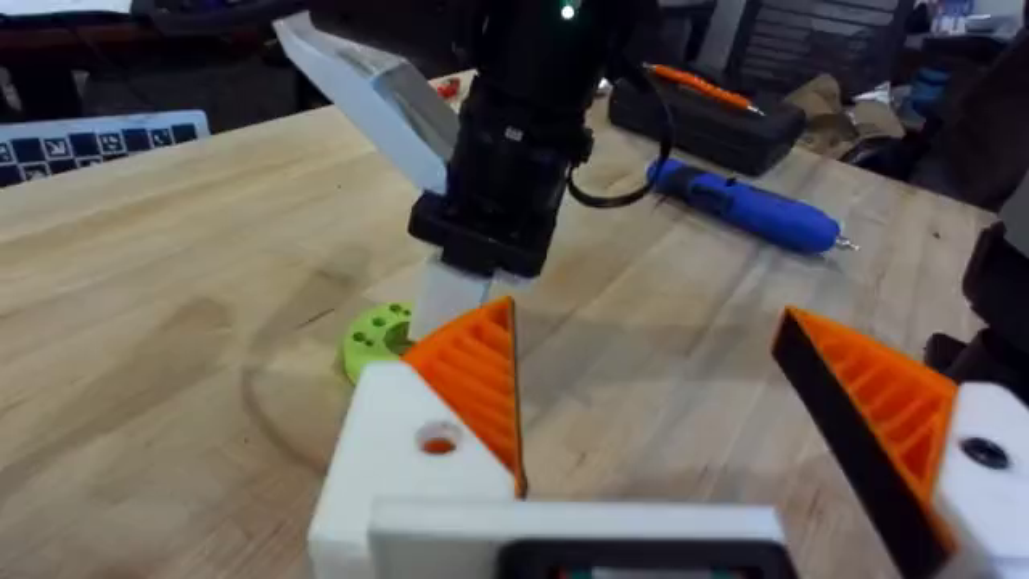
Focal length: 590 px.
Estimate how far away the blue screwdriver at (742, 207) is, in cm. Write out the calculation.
Real size ≈ 22.3 cm
Opposite edges: (658, 179), (858, 246)
Apparent size = √((858 − 658)² + (246 − 179)²) = 211 px
Depth = focal length × real size / apparent size = 590 × 22.3 / 211 = 62.4 cm
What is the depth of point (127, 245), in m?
0.459
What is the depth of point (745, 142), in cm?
73.4
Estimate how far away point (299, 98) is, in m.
2.683
